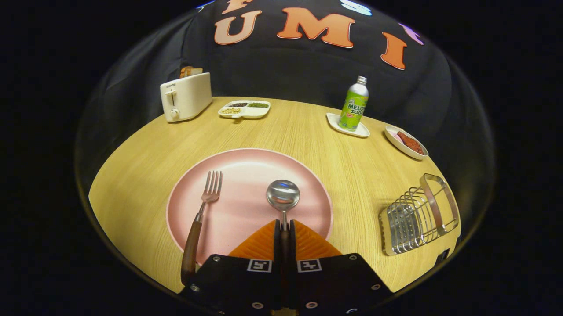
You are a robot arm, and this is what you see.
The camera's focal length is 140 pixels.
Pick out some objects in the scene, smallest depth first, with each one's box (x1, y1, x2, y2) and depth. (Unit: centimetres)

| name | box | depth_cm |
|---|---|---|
| pink plate | [166, 148, 333, 265] | 16.8 |
| fork with brown handle | [181, 171, 223, 286] | 17.6 |
| white toaster | [160, 72, 212, 122] | 29.1 |
| green soda bottle | [338, 76, 369, 131] | 30.9 |
| white divided food tray | [218, 100, 271, 119] | 38.1 |
| white square plate | [326, 113, 370, 138] | 39.8 |

